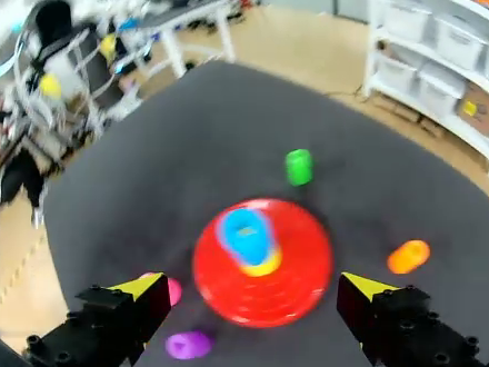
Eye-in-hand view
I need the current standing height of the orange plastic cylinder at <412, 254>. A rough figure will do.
The orange plastic cylinder at <412, 254> stands 5 centimeters high.
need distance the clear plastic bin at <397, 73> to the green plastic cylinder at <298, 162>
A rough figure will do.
The clear plastic bin at <397, 73> and the green plastic cylinder at <298, 162> sit about 140 centimeters from each other.
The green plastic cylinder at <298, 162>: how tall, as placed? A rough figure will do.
The green plastic cylinder at <298, 162> stands 5 centimeters high.
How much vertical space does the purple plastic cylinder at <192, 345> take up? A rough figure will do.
In this pose, the height of the purple plastic cylinder at <192, 345> is 6 centimeters.
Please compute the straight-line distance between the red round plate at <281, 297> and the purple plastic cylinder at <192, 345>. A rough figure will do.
Between the red round plate at <281, 297> and the purple plastic cylinder at <192, 345>, the distance is 12 centimeters.
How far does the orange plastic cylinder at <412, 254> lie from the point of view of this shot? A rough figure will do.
The orange plastic cylinder at <412, 254> is at a depth of 23 centimeters.
